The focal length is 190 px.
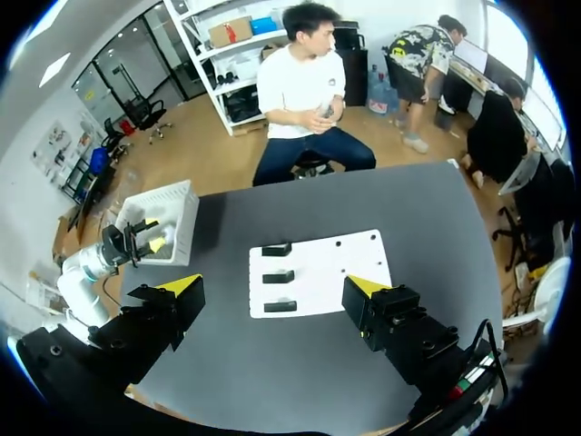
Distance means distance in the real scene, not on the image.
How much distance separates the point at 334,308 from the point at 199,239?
1.245 feet

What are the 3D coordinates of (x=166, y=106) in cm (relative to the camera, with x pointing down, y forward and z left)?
(-231.9, 323.6, 250.0)

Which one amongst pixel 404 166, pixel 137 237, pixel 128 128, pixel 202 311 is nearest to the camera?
pixel 202 311

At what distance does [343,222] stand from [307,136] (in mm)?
685

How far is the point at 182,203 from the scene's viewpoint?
463 mm

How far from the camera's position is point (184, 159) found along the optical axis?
6.535 ft

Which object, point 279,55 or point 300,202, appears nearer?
point 300,202

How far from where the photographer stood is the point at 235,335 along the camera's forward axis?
1.134ft

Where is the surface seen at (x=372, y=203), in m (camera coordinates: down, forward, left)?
(-0.019, 0.433, -0.227)

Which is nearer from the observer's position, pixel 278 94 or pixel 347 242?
pixel 347 242

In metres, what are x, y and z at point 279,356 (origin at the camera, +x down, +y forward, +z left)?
(0.293, 0.308, 0.002)

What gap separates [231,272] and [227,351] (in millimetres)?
188

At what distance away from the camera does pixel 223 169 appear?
1734 mm

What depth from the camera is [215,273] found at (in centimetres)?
43.0

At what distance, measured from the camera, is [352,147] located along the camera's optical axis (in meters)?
0.884

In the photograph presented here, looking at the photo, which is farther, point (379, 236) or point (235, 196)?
point (235, 196)

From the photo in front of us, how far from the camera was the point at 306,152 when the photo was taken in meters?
1.000

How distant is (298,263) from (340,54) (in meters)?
2.022

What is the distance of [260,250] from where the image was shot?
0.430 metres

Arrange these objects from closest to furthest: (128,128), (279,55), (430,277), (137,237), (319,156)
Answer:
(430,277) → (137,237) → (279,55) → (319,156) → (128,128)

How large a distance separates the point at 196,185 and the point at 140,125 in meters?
1.853

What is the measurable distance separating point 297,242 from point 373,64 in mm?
2129

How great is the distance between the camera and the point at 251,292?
0.383 meters
